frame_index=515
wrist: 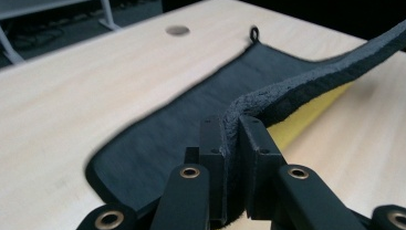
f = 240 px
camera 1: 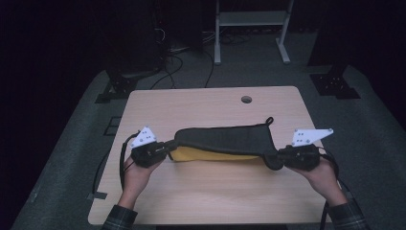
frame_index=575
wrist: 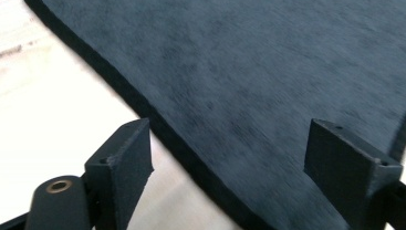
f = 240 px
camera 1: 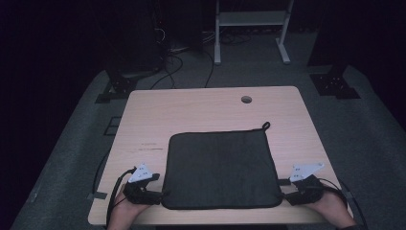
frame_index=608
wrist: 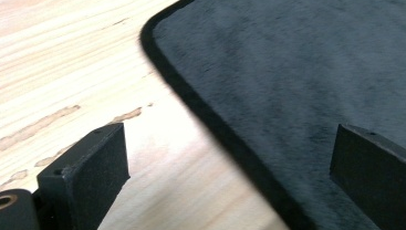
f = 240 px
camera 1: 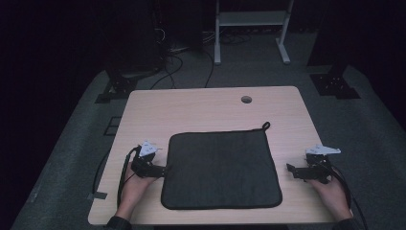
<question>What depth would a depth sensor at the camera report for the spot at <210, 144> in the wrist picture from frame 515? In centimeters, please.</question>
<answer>8.3</answer>
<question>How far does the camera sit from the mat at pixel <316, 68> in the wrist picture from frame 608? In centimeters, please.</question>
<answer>15.9</answer>
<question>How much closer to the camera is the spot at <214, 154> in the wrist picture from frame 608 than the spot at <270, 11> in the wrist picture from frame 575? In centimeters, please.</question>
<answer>7.9</answer>
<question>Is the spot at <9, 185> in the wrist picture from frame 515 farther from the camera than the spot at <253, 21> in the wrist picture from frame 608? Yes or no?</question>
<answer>yes</answer>
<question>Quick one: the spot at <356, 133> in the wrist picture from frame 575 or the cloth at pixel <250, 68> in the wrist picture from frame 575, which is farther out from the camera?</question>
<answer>cloth at pixel <250, 68> in the wrist picture from frame 575</answer>
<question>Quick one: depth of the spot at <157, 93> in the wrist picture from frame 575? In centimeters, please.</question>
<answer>15.8</answer>
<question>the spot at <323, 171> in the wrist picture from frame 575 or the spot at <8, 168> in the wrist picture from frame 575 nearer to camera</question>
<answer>spot at <323, 171> in the wrist picture from frame 575</answer>
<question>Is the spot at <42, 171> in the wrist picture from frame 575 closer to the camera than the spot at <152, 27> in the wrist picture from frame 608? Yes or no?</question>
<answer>yes</answer>
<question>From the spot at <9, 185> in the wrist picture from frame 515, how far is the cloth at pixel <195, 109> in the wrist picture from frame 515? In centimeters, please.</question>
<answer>21.1</answer>
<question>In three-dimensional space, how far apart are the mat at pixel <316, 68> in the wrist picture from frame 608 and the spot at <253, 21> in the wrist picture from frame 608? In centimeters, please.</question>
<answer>6.1</answer>
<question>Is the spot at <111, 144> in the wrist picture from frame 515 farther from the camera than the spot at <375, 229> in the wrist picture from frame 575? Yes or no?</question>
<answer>yes</answer>
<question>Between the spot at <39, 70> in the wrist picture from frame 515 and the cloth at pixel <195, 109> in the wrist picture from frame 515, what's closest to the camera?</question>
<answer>cloth at pixel <195, 109> in the wrist picture from frame 515</answer>
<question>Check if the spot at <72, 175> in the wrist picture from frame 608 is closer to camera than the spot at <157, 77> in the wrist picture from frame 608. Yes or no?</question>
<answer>yes</answer>
